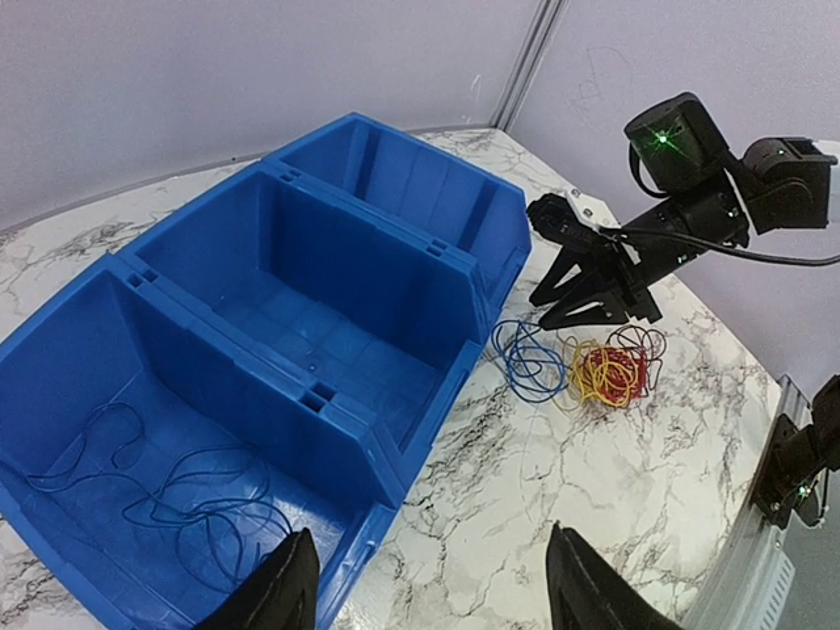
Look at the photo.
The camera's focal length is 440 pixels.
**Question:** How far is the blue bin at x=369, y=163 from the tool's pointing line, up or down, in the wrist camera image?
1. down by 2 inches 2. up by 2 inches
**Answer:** 2.

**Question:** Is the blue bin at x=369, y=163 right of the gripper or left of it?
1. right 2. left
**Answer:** 2.

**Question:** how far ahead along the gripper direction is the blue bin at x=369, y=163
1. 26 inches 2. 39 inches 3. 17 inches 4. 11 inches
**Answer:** 3.

